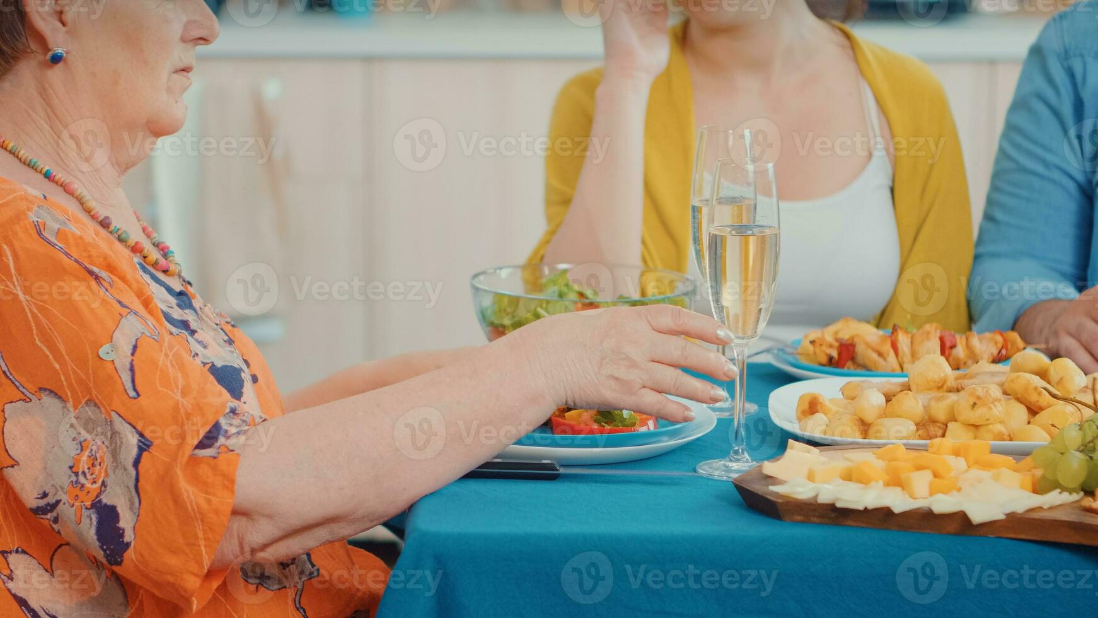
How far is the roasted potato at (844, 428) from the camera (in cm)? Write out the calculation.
Edges: (825, 427), (864, 431)
Real size ≈ 3.6 cm
Size in the image = √((864 - 825)² + (431 - 427)²) = 39 px
Focal length ≈ 1000 px
Depth = focal length · real size / size in the image = 1000 · 3.6 / 39 = 92.3 cm
